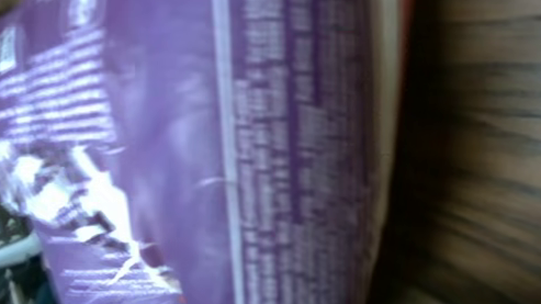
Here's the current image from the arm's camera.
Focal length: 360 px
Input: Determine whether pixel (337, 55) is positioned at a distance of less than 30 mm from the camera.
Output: No.
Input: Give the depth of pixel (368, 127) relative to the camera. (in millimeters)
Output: It's 61 mm away.
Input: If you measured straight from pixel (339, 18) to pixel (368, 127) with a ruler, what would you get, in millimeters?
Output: Somewhere around 19 mm.
